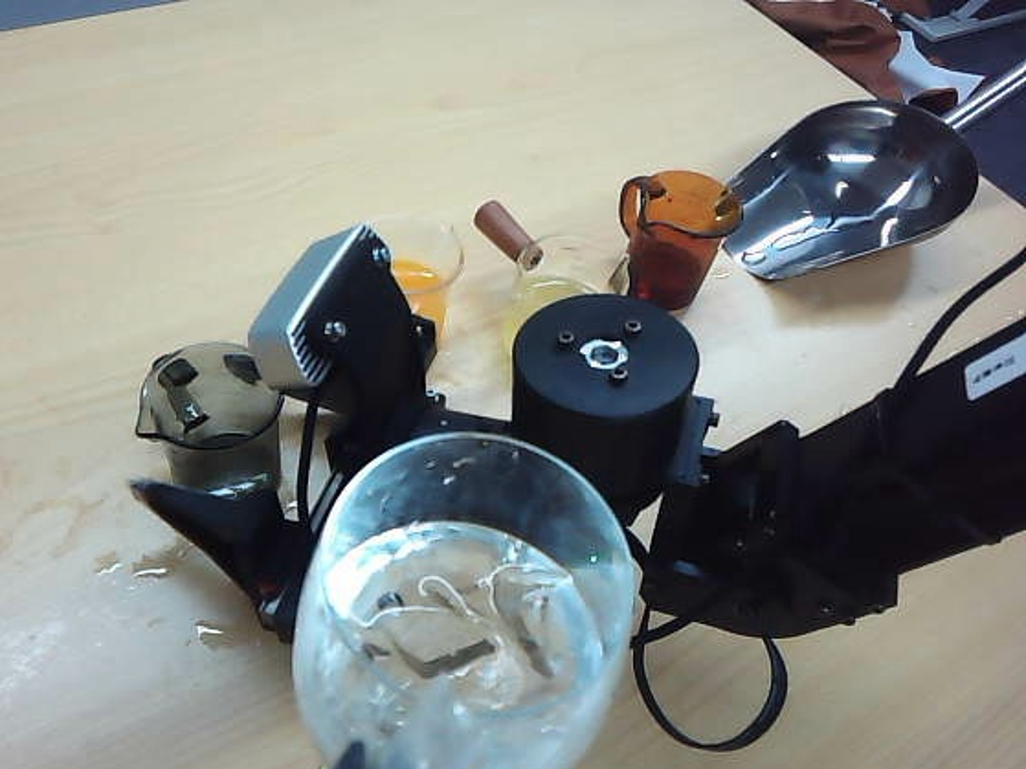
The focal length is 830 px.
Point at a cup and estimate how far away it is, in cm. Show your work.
Pixel: (678, 215)
Endpoints: (680, 171), (680, 309)
Size in the image = 309 - 171 = 138 px
Real size ≈ 8.0 cm
Distance = focal length × real size / size in the image = 830 × 8.0 / 138 = 48.1 cm
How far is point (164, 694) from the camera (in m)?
0.34
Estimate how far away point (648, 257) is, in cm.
47.9
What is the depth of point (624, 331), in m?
0.27
